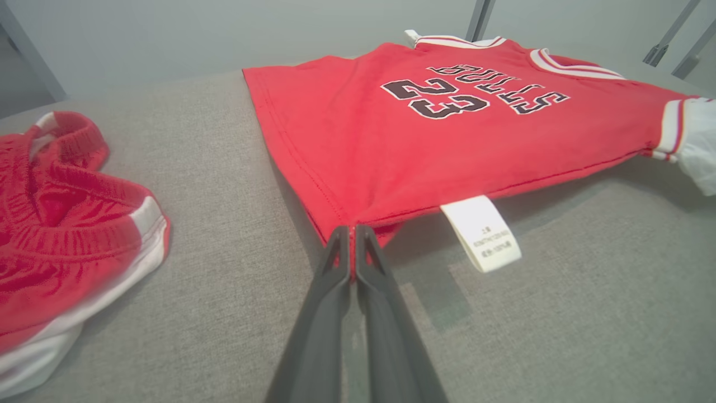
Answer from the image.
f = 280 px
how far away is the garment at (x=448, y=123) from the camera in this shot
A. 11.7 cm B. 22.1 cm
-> B
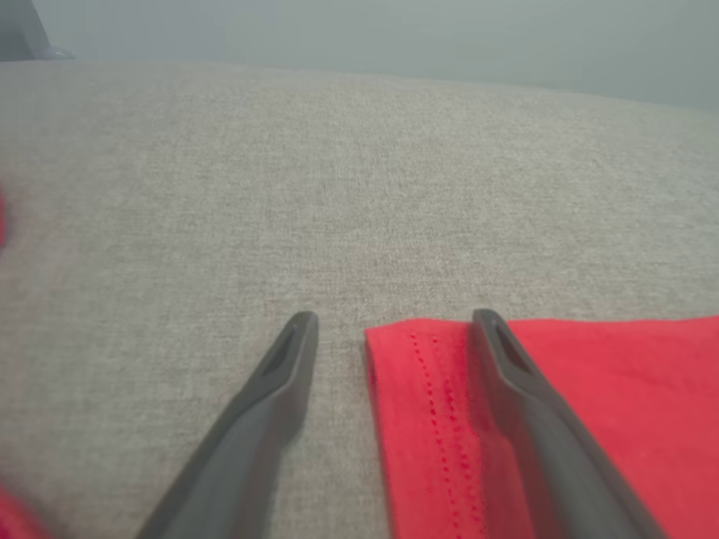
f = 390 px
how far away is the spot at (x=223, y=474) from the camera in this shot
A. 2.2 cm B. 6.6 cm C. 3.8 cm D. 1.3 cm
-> B
